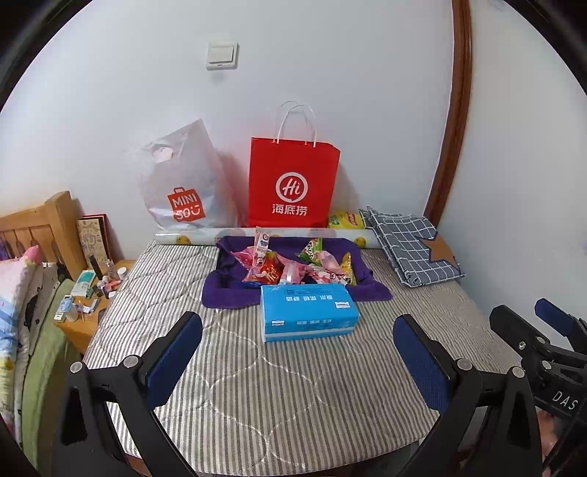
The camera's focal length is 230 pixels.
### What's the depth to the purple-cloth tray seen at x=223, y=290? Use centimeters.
38.9 centimeters

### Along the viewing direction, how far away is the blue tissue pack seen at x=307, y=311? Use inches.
13.5 inches

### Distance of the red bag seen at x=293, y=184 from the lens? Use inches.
22.8 inches

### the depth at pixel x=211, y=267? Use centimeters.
50.3 centimeters

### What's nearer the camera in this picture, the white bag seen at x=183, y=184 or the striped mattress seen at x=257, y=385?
the striped mattress

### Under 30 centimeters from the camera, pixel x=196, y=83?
no

